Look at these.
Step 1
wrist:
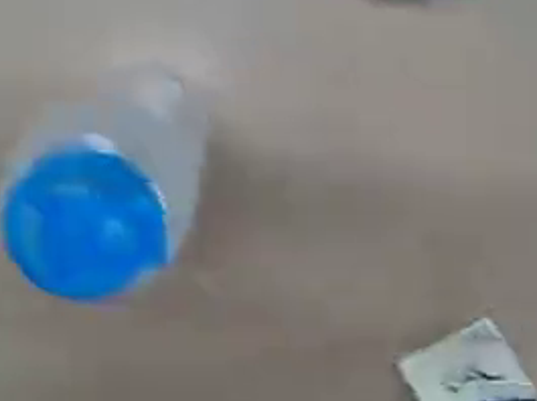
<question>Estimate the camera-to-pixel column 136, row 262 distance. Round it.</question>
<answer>about 31 centimeters</answer>
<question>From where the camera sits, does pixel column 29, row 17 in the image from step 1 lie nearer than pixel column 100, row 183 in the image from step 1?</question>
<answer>no</answer>
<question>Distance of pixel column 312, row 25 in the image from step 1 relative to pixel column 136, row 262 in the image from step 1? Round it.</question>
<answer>about 28 centimeters</answer>
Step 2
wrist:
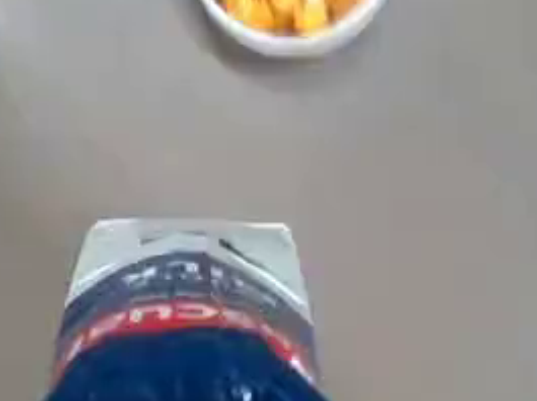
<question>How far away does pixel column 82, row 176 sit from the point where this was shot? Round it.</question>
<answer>about 50 centimeters</answer>
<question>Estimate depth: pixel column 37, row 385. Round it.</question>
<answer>about 51 centimeters</answer>
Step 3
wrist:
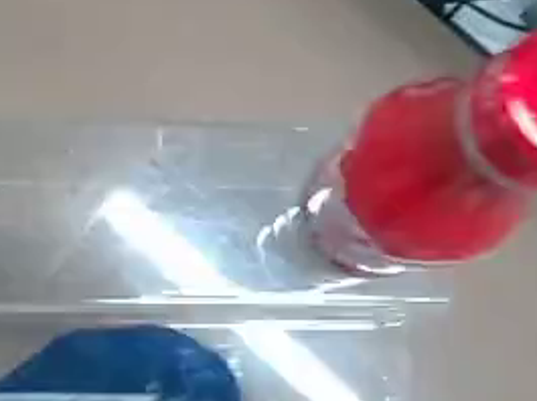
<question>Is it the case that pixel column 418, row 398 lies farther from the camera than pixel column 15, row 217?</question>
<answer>yes</answer>
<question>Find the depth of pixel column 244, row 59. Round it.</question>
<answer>about 48 centimeters</answer>
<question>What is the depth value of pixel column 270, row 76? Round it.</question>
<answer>about 48 centimeters</answer>
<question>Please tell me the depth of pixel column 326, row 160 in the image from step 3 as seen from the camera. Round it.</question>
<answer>about 26 centimeters</answer>
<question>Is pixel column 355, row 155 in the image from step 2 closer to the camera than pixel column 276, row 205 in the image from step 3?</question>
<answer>no</answer>
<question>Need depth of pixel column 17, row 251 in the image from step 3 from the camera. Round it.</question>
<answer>about 30 centimeters</answer>
